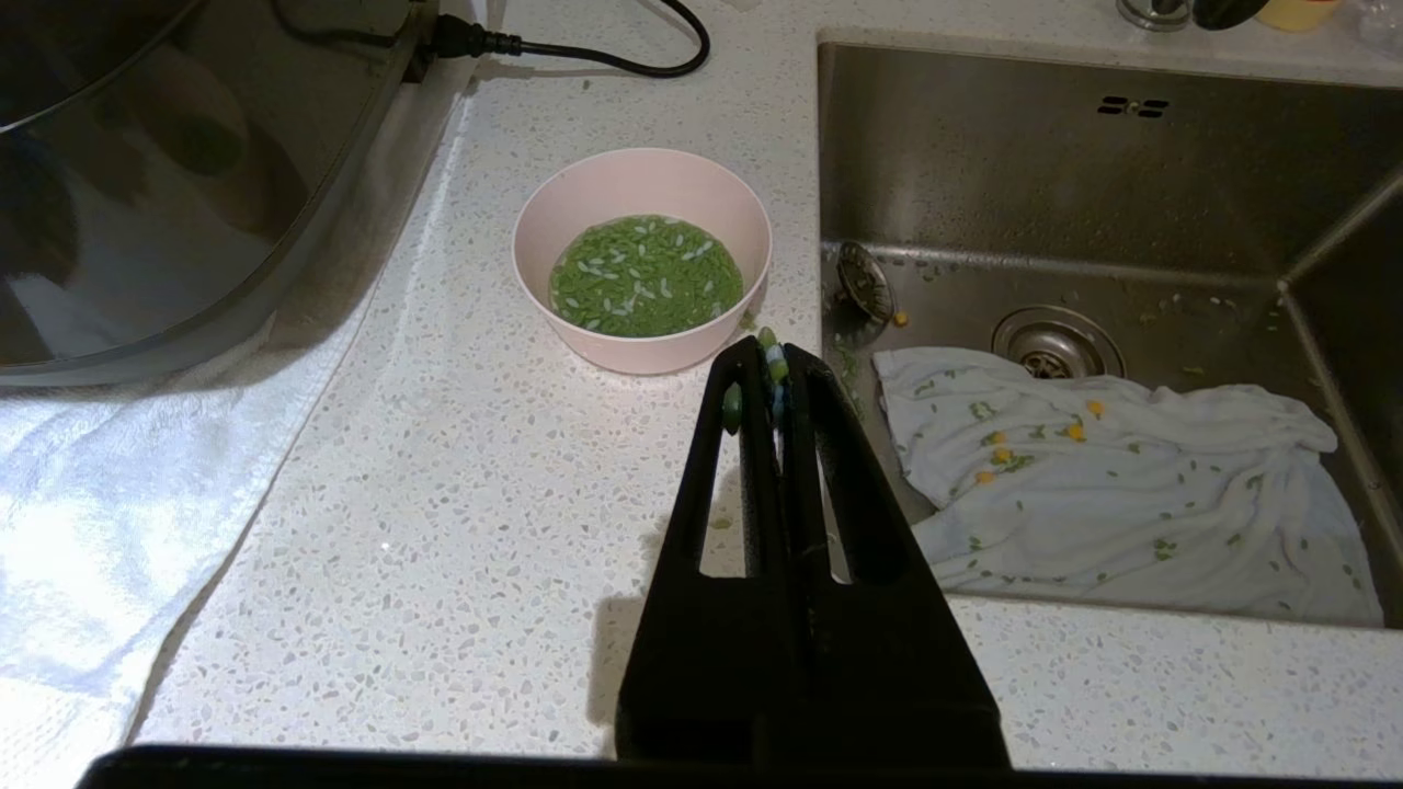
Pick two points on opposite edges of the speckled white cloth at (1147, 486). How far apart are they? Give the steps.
Real size ≈ 35.9 cm
Edges: (902, 466), (1348, 503)
Size in the image = √((1348 − 902)² + (503 − 466)²) = 448 px
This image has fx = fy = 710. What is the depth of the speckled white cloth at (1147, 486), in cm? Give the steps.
Depth = focal length × real size / size in the image = 710 × 35.9 / 448 = 56.9 cm
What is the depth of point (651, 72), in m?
0.46
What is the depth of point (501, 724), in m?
0.27
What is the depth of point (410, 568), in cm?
29.6
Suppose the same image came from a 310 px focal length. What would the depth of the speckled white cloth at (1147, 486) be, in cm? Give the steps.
Depth = focal length × real size / size in the image = 310 × 35.9 / 448 = 24.8 cm
